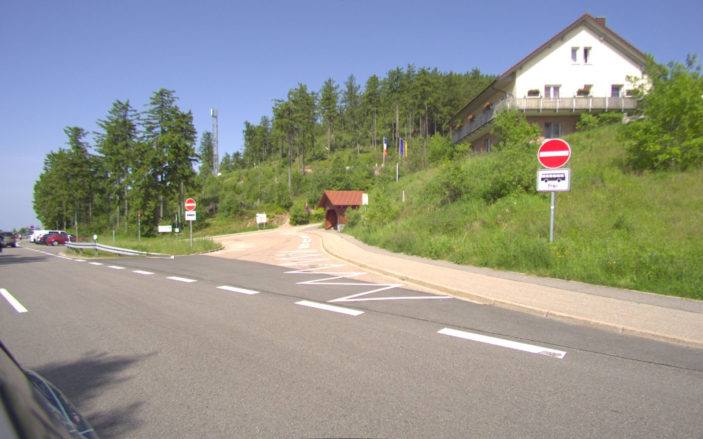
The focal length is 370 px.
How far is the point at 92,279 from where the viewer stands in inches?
428

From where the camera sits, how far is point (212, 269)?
1270 cm

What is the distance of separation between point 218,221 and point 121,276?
44.6 meters

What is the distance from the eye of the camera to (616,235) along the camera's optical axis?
32.1ft

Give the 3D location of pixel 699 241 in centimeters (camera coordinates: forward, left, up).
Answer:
(858, -829, -53)

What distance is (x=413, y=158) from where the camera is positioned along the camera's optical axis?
4832 cm

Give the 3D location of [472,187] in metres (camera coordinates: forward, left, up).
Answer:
(17.47, -6.07, 1.45)

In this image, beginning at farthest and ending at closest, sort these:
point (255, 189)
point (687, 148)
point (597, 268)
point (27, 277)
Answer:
1. point (255, 189)
2. point (687, 148)
3. point (27, 277)
4. point (597, 268)

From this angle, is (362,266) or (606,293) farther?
(362,266)

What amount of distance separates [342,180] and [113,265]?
156 feet

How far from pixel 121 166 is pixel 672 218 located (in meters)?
66.5

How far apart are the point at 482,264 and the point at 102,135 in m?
74.4

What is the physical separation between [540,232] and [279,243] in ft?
69.6

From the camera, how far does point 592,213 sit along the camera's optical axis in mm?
12230

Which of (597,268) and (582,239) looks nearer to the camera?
(597,268)

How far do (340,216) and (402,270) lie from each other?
2767cm

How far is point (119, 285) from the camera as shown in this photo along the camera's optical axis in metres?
9.57

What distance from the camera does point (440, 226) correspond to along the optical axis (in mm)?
14997

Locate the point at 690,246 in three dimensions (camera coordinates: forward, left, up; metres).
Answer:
(7.75, -7.30, -0.57)

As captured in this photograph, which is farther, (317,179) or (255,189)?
(255,189)

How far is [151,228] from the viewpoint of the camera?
2024 inches

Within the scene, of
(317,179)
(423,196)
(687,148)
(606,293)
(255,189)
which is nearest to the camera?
(606,293)

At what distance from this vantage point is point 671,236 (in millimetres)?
9269
